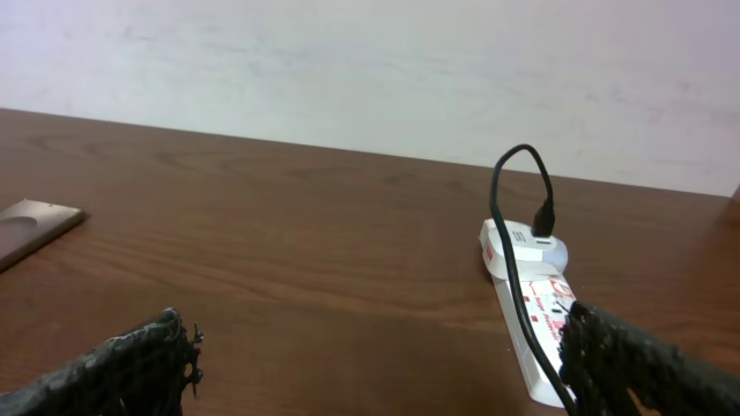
<question>Quick one: lateral offset from the jaws to the white adapter? A rough figure will do.</question>
<answer>Right by 15 cm</answer>
<question>how far forward must the claw go to be level with the white adapter
A rough figure will do.</question>
<answer>21 cm</answer>
